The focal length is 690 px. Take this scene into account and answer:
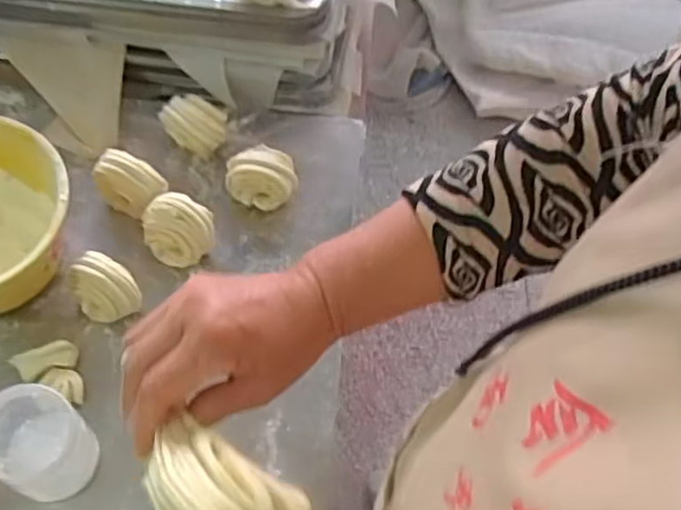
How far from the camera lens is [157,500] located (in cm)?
33.0

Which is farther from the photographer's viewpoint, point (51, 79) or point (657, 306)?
point (51, 79)

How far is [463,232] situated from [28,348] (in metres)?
0.47

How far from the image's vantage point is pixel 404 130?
1845 mm

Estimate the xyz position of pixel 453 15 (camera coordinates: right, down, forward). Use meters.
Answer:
(0.279, -0.585, 1.883)

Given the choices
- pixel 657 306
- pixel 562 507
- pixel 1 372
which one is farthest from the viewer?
pixel 1 372

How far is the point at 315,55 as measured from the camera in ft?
2.74

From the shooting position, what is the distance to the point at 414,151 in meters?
1.82

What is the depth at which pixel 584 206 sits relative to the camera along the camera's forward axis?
396 millimetres

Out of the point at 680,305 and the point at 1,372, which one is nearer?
the point at 680,305

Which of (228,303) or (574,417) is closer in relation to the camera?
(574,417)

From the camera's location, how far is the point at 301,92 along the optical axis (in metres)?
0.85

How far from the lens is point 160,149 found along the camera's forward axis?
0.81 meters

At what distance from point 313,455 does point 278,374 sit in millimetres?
271

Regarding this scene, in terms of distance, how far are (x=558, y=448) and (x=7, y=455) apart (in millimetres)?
465

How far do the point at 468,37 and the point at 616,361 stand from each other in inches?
68.34

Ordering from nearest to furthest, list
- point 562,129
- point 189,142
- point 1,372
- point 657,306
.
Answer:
point 657,306 → point 562,129 → point 1,372 → point 189,142

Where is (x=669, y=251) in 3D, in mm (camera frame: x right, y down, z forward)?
(102, 1, 224)

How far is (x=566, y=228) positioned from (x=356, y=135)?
45.7 centimetres

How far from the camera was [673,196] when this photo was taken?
24.9 cm

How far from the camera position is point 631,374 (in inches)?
8.65

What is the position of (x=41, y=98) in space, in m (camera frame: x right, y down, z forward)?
(-0.346, -0.176, 0.813)
